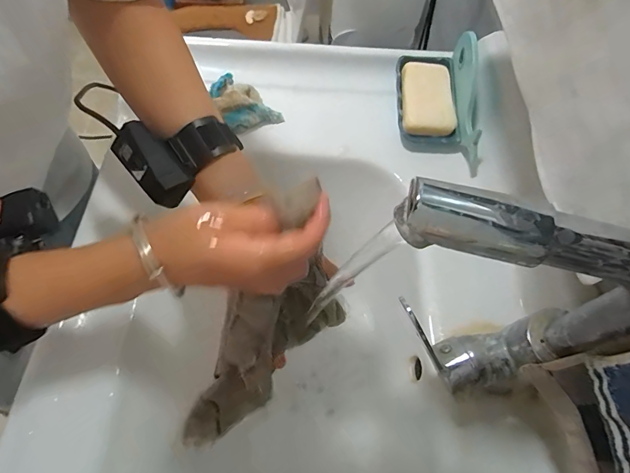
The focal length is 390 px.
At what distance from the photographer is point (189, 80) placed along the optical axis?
333 mm

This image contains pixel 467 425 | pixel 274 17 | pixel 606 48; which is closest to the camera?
pixel 606 48

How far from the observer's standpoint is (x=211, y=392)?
34.2cm

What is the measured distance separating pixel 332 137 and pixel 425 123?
0.143 metres

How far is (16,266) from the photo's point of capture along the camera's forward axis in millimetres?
222

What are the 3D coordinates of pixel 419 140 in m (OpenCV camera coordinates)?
(0.126, -0.116, 0.472)

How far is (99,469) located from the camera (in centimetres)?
32.1

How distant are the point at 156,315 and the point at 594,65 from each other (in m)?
0.407

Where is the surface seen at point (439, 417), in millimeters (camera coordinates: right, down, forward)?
(110, 159, 342)

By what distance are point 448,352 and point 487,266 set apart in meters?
0.123

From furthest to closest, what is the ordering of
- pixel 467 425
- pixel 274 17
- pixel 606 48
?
1. pixel 274 17
2. pixel 467 425
3. pixel 606 48

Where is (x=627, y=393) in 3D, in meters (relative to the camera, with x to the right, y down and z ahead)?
(0.155, 0.078, 0.195)

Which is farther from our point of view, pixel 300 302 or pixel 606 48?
pixel 300 302

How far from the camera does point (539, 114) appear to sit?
0.274m

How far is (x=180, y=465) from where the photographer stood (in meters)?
0.370

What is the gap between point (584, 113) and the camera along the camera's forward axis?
0.230 metres

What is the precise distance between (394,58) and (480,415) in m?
0.428

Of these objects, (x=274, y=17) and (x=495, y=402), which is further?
(x=274, y=17)

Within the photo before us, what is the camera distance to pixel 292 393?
0.446m

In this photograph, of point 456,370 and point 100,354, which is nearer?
point 456,370

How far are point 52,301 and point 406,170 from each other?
0.423 metres

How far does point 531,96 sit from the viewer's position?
11.29 inches

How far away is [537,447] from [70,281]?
37.3 centimetres
